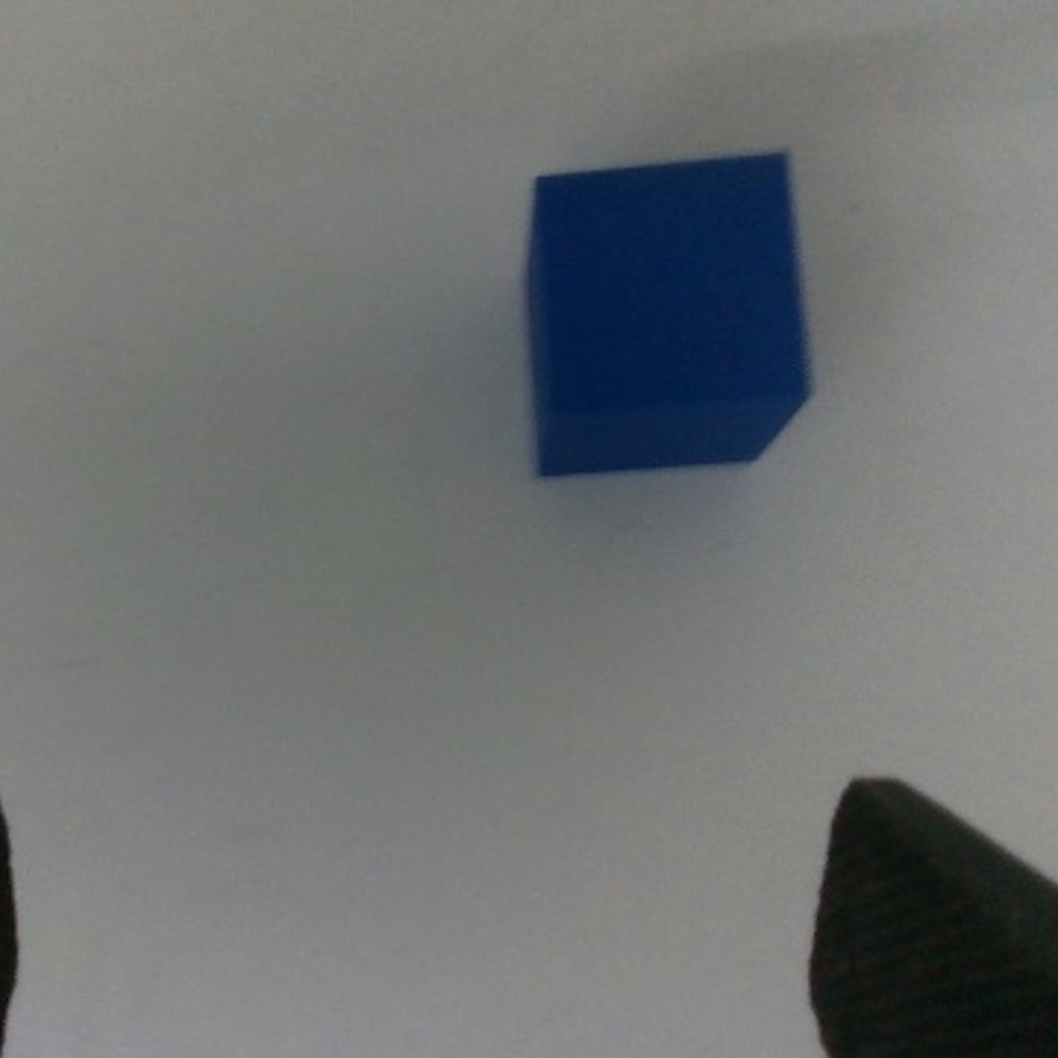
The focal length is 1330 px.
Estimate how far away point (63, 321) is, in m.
0.326
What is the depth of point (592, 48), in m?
0.329
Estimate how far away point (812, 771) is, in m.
0.296
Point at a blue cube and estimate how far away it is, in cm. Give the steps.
Location: (665, 315)
Endpoints: (531, 325), (801, 304)
Span in pixels = √((801 - 531)² + (325 - 304)²) = 271 px
Physical span ≈ 5.1 cm
Distance from the camera = focal length · physical span / span in pixels = 1330 · 5.1 / 271 = 25.0 cm
